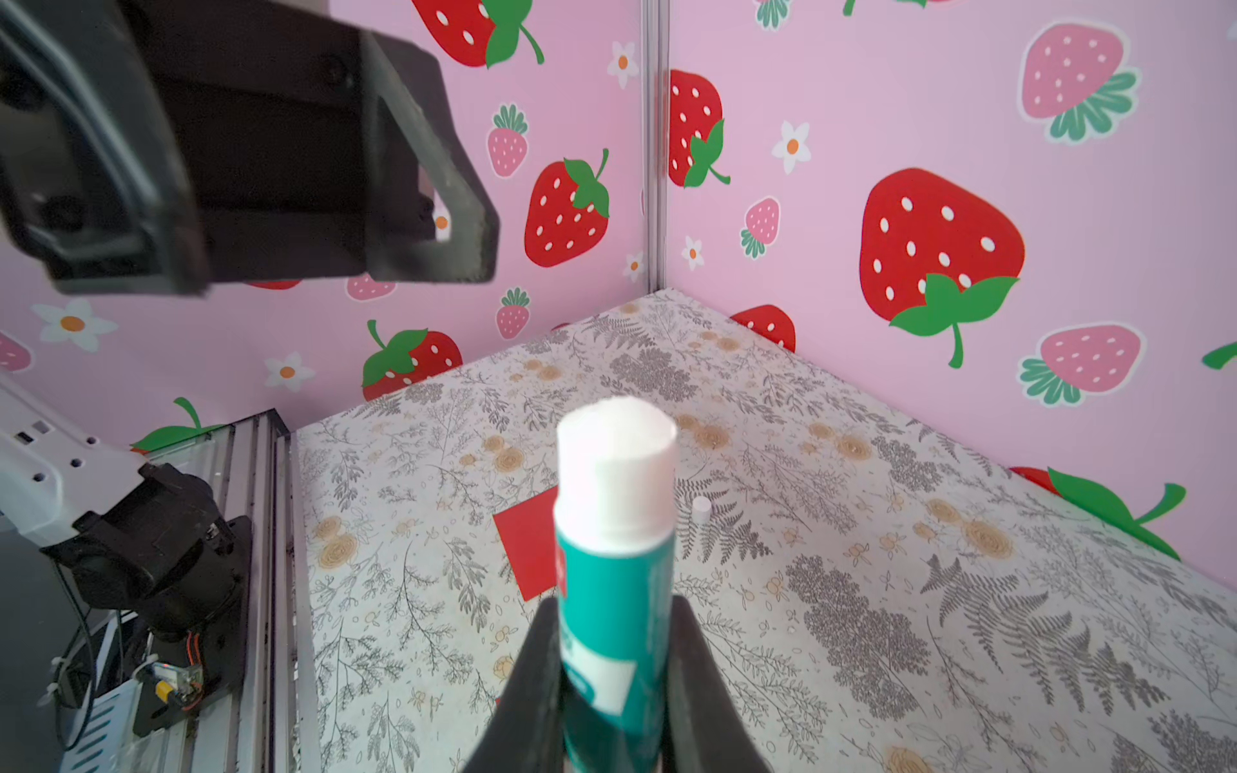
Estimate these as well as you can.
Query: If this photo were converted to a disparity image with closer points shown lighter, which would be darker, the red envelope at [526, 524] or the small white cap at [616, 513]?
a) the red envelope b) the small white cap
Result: a)
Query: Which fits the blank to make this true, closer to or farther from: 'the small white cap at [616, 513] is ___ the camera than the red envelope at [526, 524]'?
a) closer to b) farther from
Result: a)
